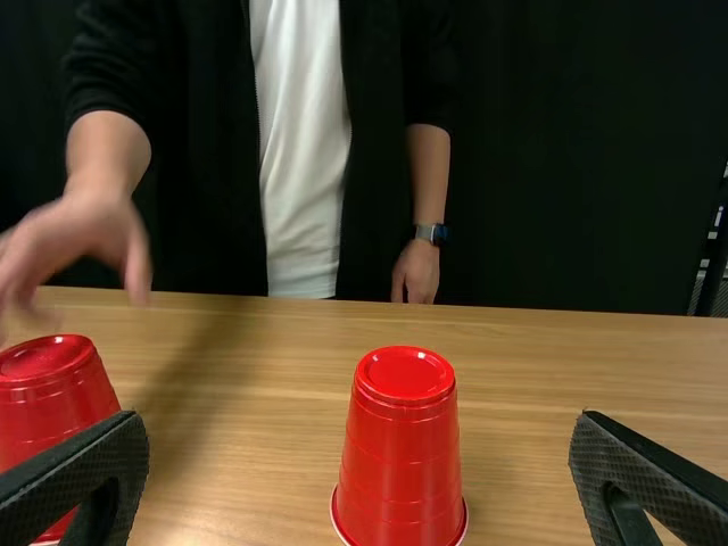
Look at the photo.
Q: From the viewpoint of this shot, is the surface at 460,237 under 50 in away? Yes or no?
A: Yes.
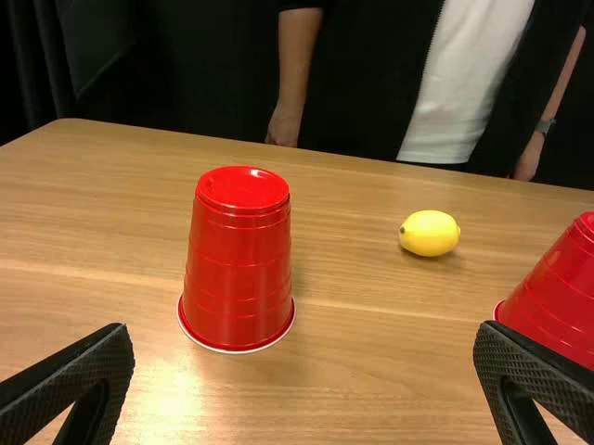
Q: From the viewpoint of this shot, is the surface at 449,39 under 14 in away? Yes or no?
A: No.
